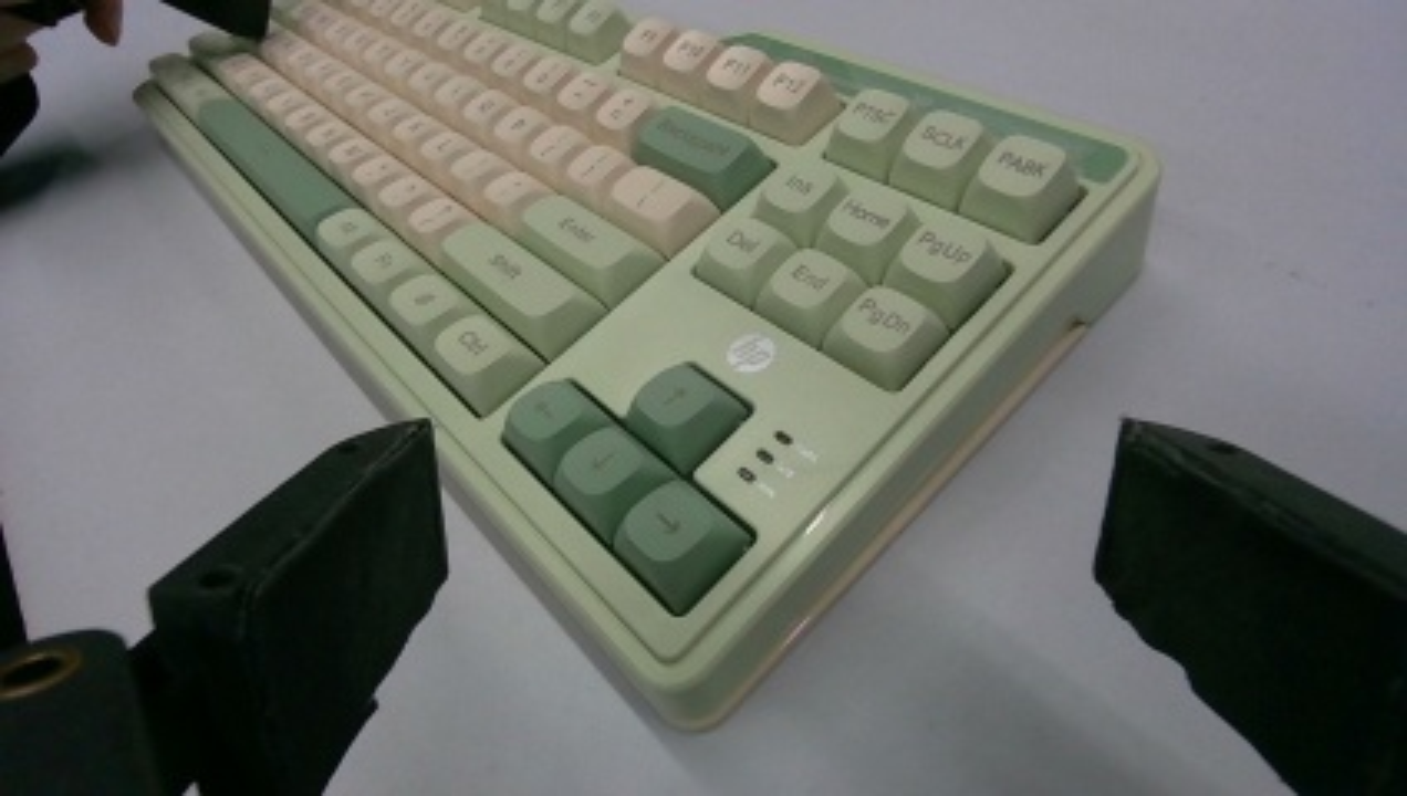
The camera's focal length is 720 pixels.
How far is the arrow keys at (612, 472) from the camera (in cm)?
12.8
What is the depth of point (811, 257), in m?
0.15
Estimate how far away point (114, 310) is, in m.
0.24
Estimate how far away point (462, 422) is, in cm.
15.3
